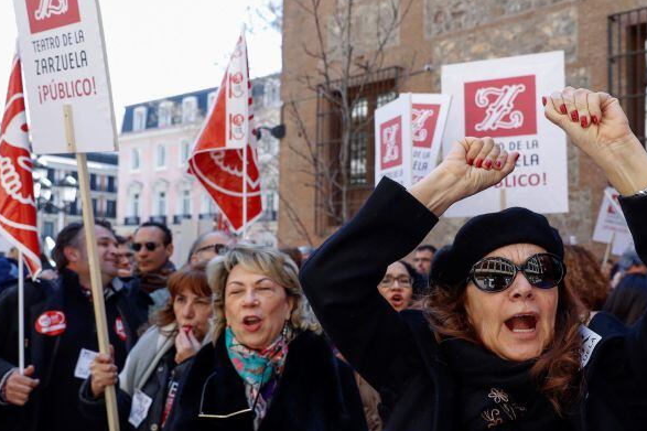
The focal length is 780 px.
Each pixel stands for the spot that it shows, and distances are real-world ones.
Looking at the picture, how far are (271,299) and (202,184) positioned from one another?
397 cm

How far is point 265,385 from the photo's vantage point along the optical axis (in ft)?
10.5

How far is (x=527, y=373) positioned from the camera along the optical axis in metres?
2.05

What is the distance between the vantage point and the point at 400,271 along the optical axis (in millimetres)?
5222

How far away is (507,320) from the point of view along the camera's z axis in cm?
220

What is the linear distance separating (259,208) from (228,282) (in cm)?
324

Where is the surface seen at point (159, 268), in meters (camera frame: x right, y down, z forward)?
(-1.40, 0.45, 6.73)

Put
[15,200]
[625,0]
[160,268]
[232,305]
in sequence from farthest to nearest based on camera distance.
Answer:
[625,0], [160,268], [15,200], [232,305]

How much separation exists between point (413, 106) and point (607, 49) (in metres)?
4.87

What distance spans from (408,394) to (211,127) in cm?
511

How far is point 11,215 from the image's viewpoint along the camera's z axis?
4655 millimetres

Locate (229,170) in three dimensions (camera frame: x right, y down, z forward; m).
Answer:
(-0.85, -0.41, 7.16)

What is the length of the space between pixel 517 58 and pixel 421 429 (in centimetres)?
398

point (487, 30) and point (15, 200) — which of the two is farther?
point (487, 30)

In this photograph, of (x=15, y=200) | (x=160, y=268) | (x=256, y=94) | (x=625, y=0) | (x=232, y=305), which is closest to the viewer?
(x=232, y=305)

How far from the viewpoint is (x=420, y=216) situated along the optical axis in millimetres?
2131

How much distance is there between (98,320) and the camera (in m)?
3.80

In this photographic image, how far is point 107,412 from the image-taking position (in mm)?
3808

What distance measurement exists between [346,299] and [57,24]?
2825 mm

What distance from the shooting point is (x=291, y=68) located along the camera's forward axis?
13752 mm

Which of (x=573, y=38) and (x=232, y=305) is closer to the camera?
(x=232, y=305)

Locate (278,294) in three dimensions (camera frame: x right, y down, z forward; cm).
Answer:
(-20, 35, 342)

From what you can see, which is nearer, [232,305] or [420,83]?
[232,305]
